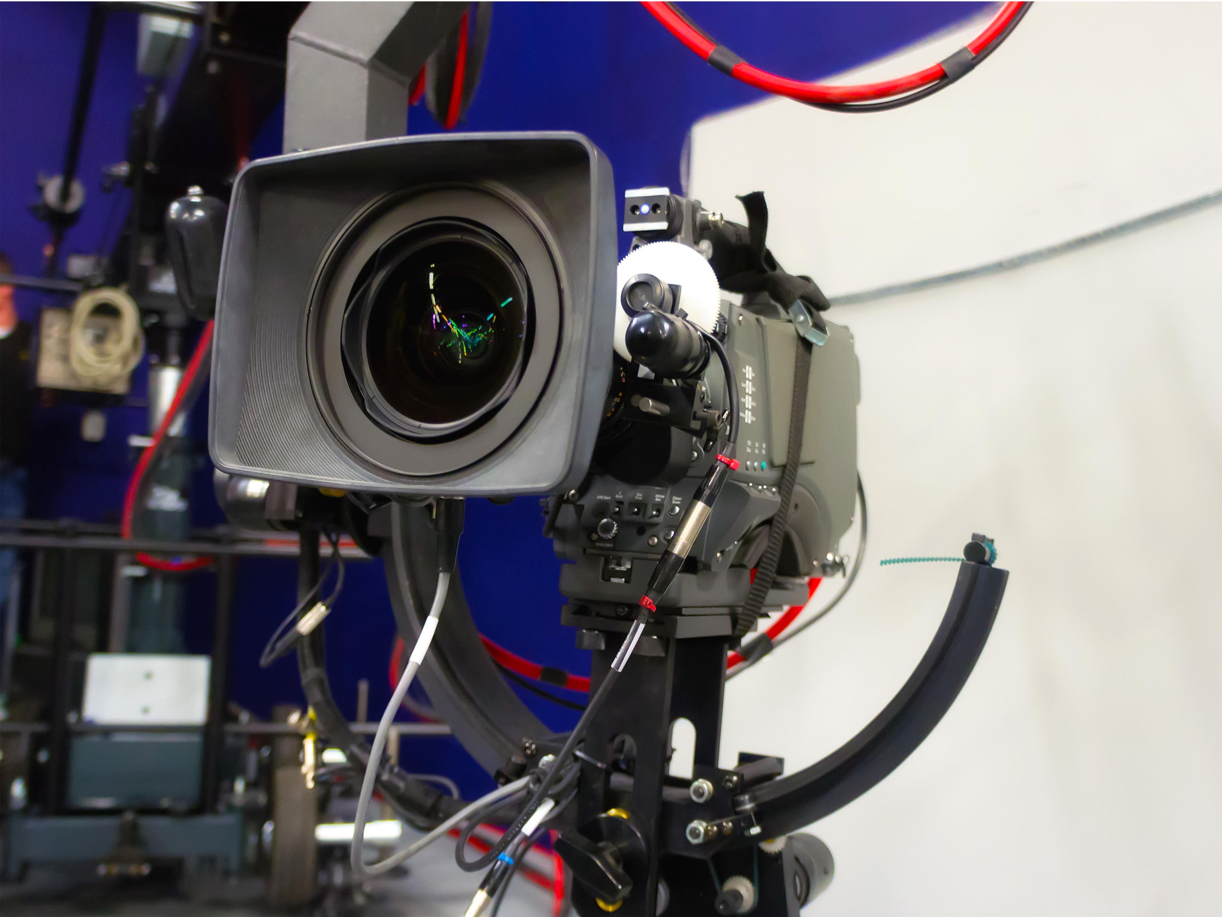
<question>Determine the physical width of the grey lens ring at (340, 291).
1) 13.0cm
2) 2.6cm
3) 7.6cm
4) 4.4cm</question>
<answer>1</answer>
<question>Could you estimate how far the grey lens ring at (340, 291) is from the camera?
1) 24.7cm
2) 11.3cm
3) 53.8cm
4) 117.0cm</question>
<answer>3</answer>
